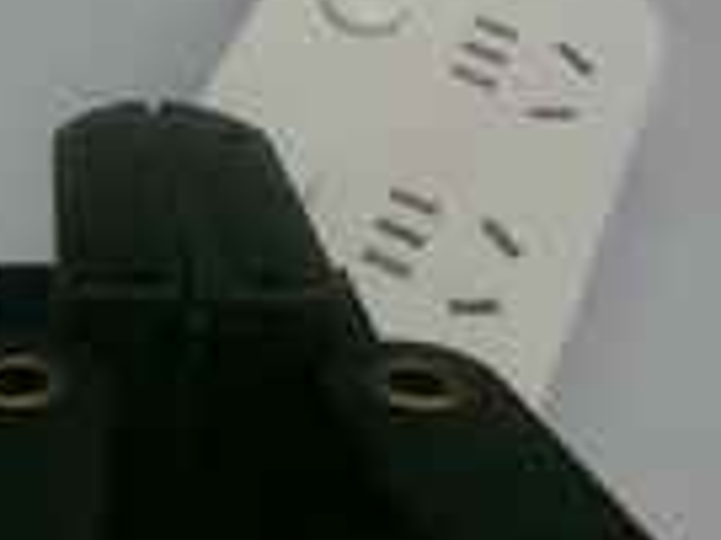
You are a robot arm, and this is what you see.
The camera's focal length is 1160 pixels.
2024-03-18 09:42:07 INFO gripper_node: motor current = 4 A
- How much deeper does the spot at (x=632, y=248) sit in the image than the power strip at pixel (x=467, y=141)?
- 4.1 cm
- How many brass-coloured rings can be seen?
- Two
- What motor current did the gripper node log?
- 4 A
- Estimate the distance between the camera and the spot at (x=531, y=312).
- 18.6 cm
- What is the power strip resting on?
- The power strip is lying on a plain, pale grey surface.
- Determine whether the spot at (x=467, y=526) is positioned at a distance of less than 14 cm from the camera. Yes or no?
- yes
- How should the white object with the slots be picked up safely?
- Grip it by the sides of its casing and keep anything metal or wet away from the slots.
